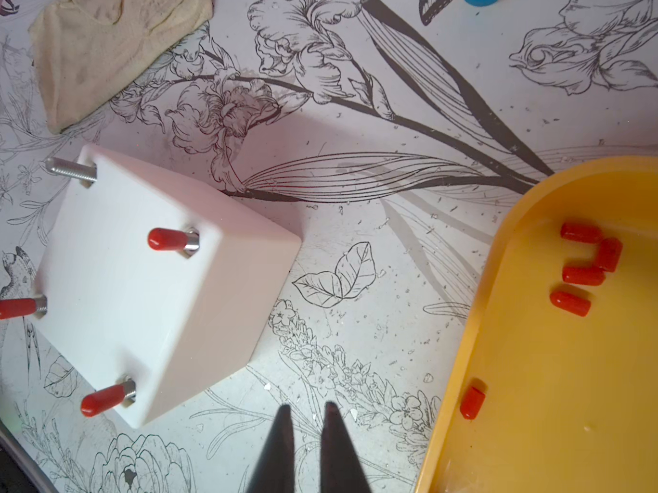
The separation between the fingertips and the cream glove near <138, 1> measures 385 mm.
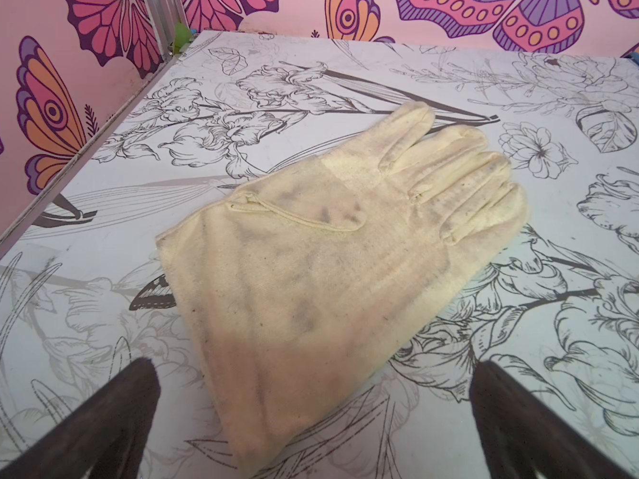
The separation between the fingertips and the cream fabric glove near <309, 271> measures 93 mm.
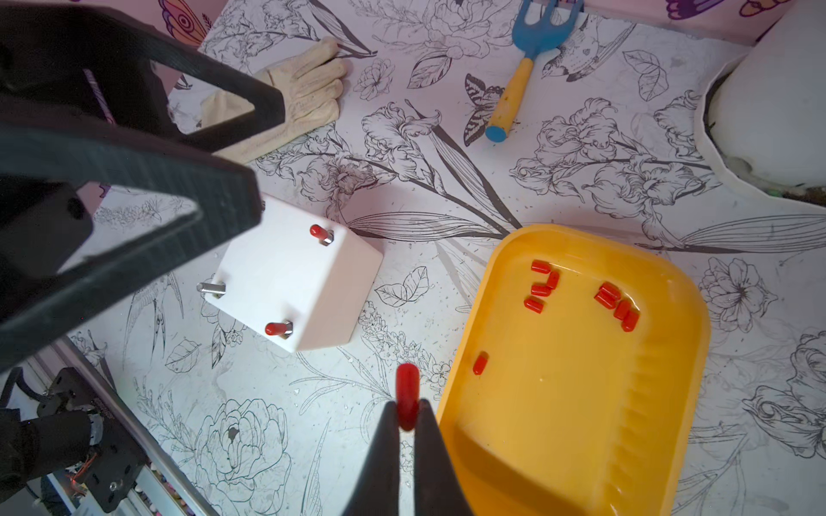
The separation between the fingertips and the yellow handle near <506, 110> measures 332 mm.
